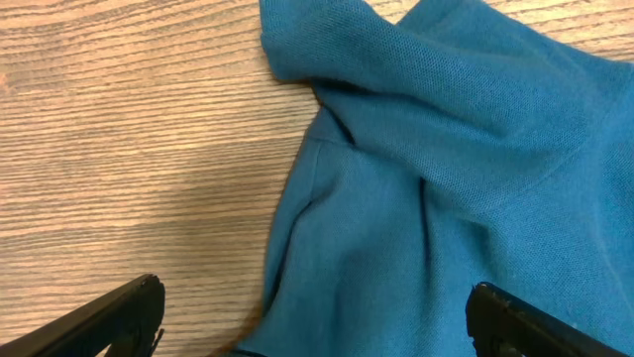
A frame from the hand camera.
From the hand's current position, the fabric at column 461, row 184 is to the right.
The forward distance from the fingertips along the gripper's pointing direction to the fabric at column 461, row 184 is 58 mm.
